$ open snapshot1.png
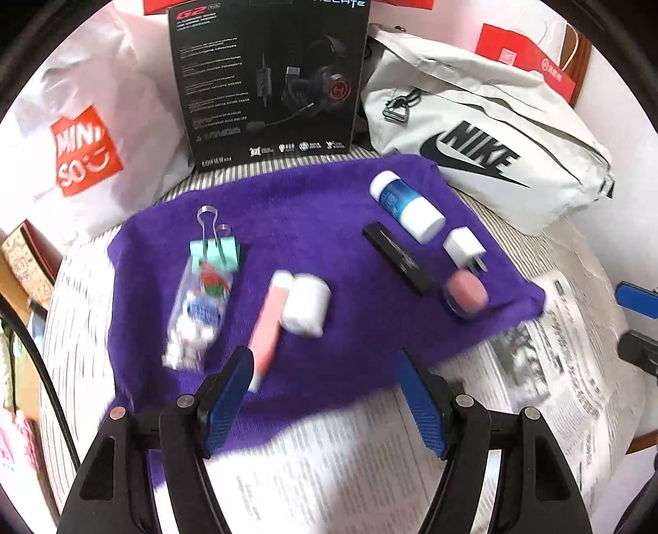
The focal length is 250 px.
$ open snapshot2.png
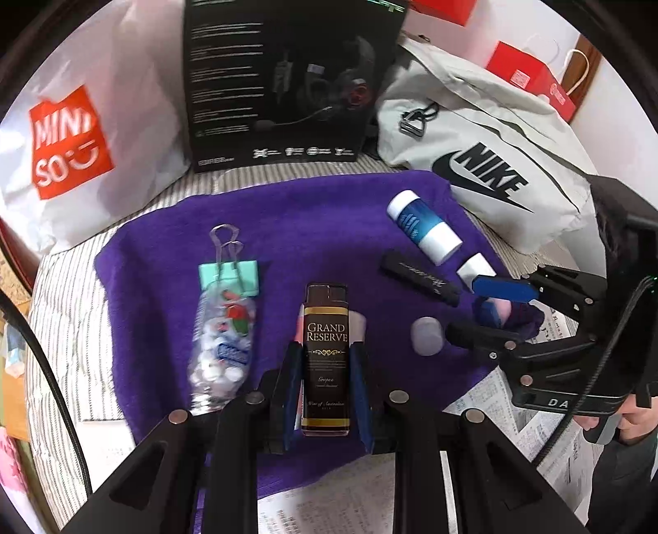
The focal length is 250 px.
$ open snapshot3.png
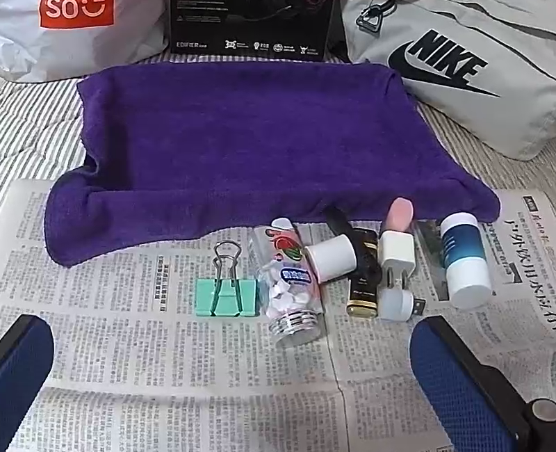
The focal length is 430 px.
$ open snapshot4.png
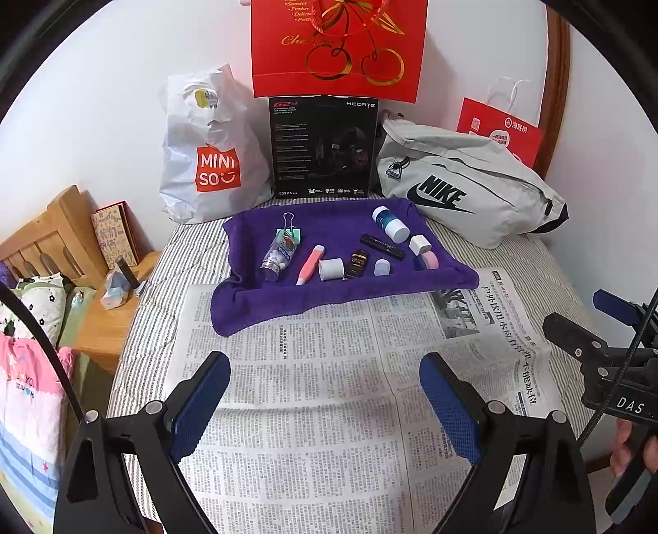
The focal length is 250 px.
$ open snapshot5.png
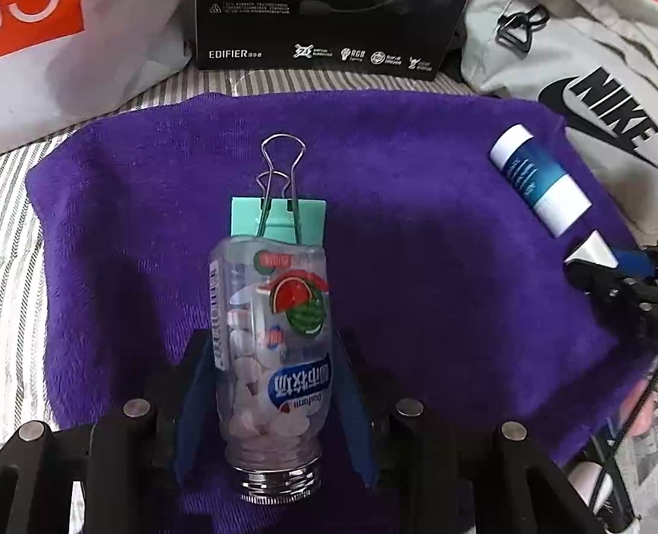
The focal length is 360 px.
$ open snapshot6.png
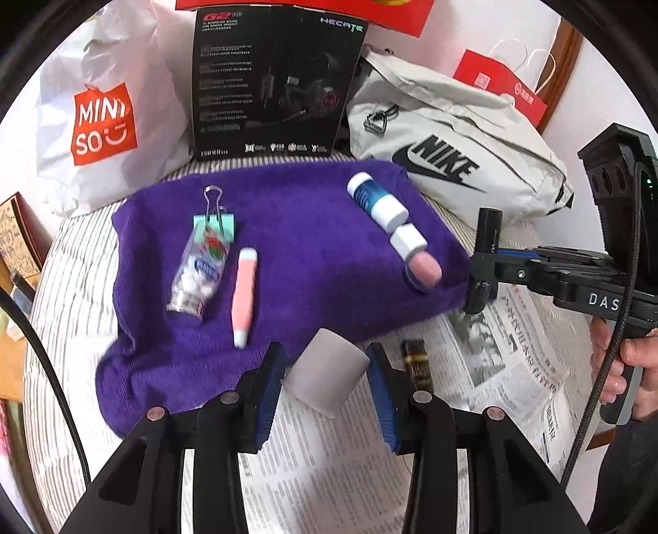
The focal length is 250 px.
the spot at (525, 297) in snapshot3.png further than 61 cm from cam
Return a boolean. false
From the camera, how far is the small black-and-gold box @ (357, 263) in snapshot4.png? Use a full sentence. The scene depth at the small black-and-gold box @ (357, 263) in snapshot4.png is 38.1 cm.
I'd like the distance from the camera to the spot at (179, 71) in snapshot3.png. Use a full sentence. Along the camera's viewing axis, the spot at (179, 71) in snapshot3.png is 44.0 cm out.
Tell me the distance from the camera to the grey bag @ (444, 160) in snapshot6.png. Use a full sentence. The grey bag @ (444, 160) in snapshot6.png lies at roughly 29.2 cm from the camera.
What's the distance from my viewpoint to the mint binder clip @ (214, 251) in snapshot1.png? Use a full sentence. The range from the camera to the mint binder clip @ (214, 251) in snapshot1.png is 19.2 cm.
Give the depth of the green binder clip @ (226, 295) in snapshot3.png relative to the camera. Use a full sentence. Seen from the camera, the green binder clip @ (226, 295) in snapshot3.png lies at a depth of 29.9 cm.
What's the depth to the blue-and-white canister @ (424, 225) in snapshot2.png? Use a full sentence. The depth of the blue-and-white canister @ (424, 225) in snapshot2.png is 21.6 cm.
